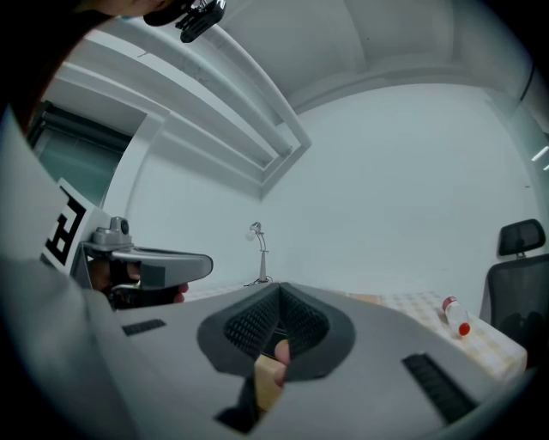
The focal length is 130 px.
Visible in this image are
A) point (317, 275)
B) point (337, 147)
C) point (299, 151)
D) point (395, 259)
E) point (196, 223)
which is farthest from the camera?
point (299, 151)

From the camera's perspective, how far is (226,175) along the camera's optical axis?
93.1 centimetres

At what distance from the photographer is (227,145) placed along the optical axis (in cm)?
96.0

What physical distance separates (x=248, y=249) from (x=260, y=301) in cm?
99.1

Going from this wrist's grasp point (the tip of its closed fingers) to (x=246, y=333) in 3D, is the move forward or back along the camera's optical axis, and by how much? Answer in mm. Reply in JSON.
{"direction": "back", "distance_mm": 50}

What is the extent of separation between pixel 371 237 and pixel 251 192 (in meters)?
0.976

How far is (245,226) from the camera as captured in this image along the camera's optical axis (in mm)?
1030

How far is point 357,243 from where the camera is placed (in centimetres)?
67.9

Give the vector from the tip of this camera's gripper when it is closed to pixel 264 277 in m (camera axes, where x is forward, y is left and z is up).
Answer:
(0.674, 0.082, -0.317)

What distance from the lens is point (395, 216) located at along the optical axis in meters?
0.581

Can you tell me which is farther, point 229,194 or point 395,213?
point 229,194

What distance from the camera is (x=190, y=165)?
70.9cm

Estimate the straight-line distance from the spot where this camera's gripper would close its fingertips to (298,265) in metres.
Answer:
0.817

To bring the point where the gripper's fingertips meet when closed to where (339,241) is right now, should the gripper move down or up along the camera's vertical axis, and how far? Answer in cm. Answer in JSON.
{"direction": "down", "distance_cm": 8.1}

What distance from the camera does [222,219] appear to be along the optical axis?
0.868 m

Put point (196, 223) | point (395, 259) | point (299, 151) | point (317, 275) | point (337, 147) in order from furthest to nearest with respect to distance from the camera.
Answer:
point (299, 151)
point (337, 147)
point (317, 275)
point (196, 223)
point (395, 259)

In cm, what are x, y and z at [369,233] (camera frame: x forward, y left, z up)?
(65.1, -52.1, -8.1)

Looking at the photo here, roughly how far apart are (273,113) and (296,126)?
0.903m

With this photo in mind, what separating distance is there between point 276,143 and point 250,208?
60.8 centimetres

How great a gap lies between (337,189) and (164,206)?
41.62 inches

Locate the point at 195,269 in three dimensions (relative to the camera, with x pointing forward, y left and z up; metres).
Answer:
(0.114, 0.086, -0.052)

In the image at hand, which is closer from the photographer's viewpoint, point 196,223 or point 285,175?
point 196,223

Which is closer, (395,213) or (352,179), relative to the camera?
(395,213)

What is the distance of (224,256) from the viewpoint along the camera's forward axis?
2.736 feet

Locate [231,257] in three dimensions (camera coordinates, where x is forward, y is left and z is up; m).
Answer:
(0.876, 0.340, -0.275)

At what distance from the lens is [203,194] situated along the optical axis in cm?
77.2

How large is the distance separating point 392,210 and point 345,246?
0.350 meters
